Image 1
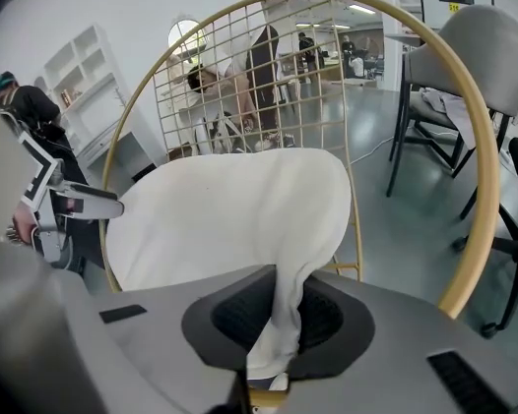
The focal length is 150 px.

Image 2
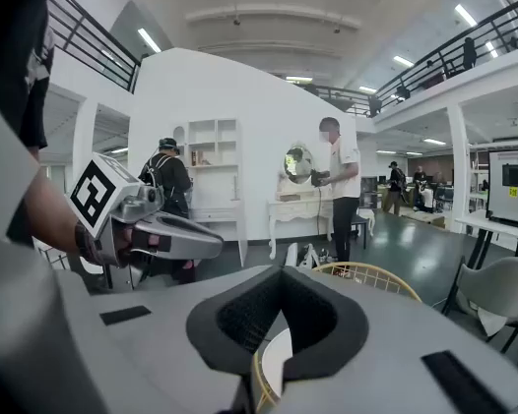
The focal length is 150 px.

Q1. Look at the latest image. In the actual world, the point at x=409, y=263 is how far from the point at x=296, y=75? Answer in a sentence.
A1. Going straight from the point at x=409, y=263 to the point at x=296, y=75 covers 7461 mm.

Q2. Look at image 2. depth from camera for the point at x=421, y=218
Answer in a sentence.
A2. In camera coordinates, the point at x=421, y=218 has a depth of 2298 mm.

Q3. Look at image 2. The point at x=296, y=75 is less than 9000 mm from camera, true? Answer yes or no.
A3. Yes

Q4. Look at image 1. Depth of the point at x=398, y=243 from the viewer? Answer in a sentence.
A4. The z-distance from the camera to the point at x=398, y=243 is 461 mm.

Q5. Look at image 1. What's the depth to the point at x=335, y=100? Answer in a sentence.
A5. The depth of the point at x=335, y=100 is 1714 mm.

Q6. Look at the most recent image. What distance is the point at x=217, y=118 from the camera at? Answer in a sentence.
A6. The camera is separated from the point at x=217, y=118 by 1973 mm.

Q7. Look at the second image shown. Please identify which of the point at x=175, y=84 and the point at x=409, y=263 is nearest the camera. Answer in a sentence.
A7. Between the point at x=175, y=84 and the point at x=409, y=263, the one more in the foreground is the point at x=409, y=263.

